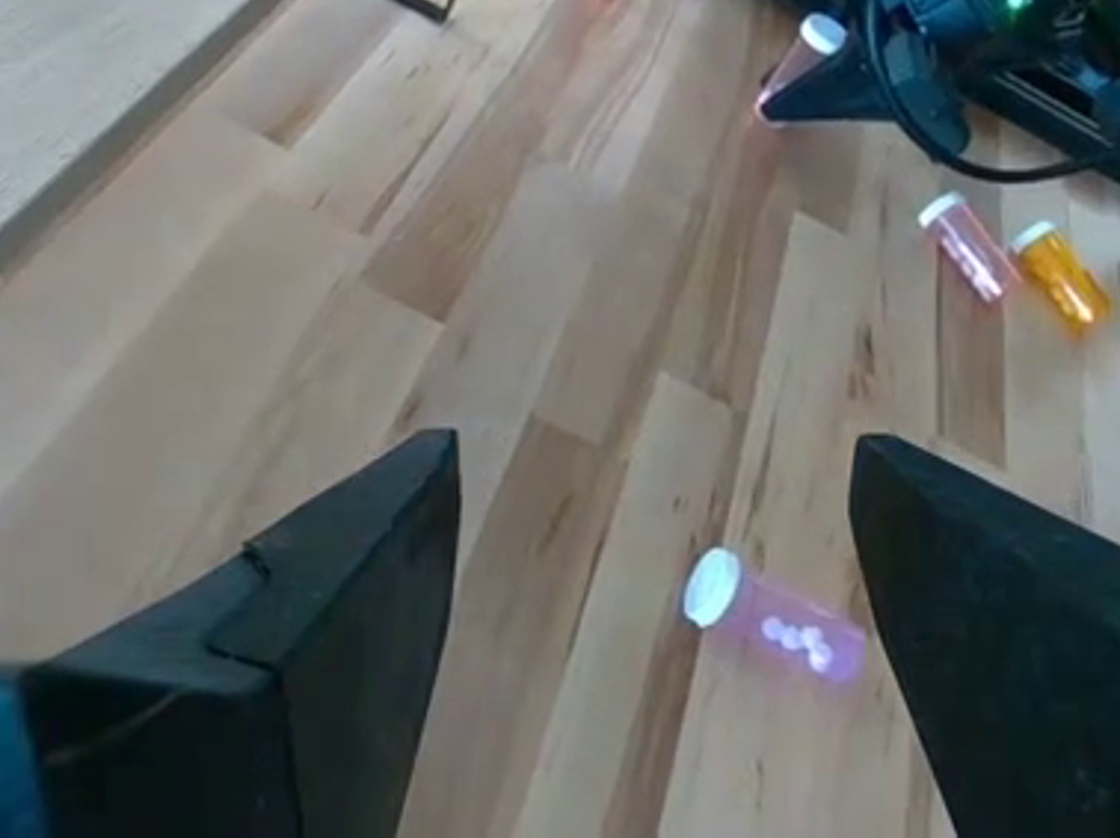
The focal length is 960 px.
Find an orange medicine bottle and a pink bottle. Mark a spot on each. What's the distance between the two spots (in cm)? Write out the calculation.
Orange medicine bottle: pixel (1059, 273), depth ≈ 53.7 cm
Pink bottle: pixel (742, 605), depth ≈ 35.0 cm
Difference in the image plane ≈ 24.5 cm
Depth difference = 53.7 − 35.0 = 18.7 cm
Total distance = √(difference in the image plane² + depth difference²) = √(24.5² + 18.7²) = 30.8 cm
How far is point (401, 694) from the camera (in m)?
0.081
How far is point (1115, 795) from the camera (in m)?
0.065
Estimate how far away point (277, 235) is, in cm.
36.7
